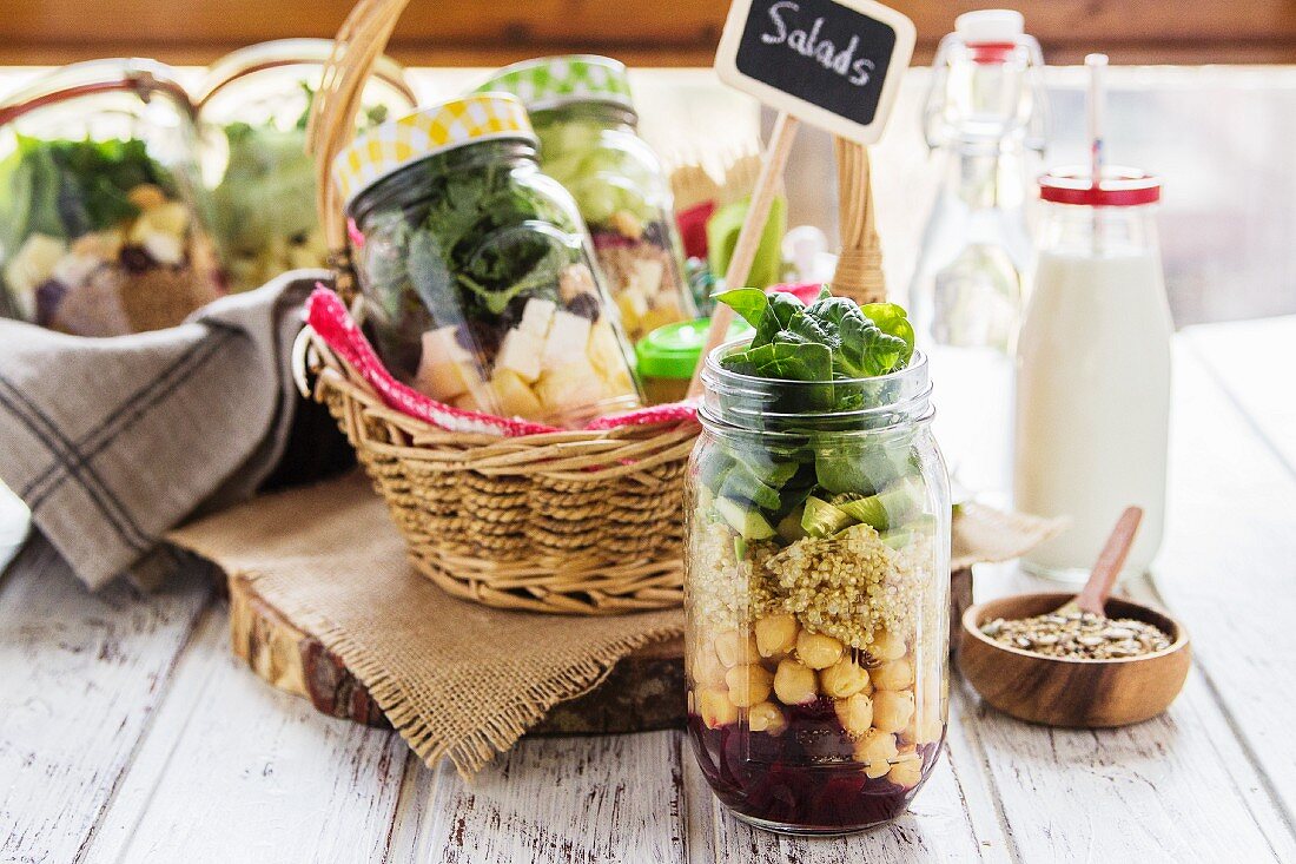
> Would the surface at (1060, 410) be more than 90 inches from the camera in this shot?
No
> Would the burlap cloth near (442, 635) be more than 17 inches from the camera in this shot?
Yes
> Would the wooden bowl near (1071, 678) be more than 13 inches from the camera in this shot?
Yes
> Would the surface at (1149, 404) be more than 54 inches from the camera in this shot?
No
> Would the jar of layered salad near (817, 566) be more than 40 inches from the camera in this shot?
No
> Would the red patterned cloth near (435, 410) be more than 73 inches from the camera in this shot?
No
